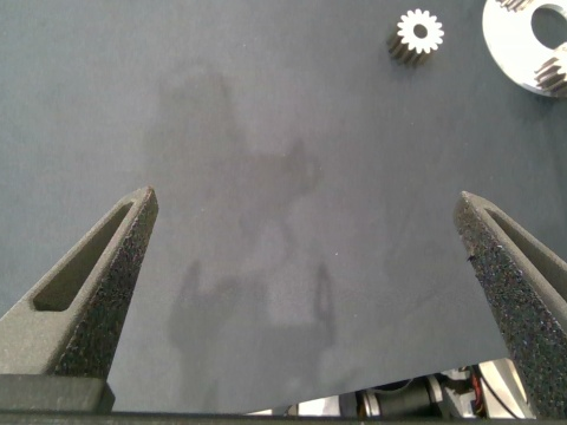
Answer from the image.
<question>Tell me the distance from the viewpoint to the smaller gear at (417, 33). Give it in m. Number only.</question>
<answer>0.353</answer>
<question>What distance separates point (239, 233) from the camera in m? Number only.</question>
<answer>0.320</answer>
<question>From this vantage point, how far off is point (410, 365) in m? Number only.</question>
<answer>0.324</answer>
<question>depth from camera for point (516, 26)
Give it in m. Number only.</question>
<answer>0.381</answer>
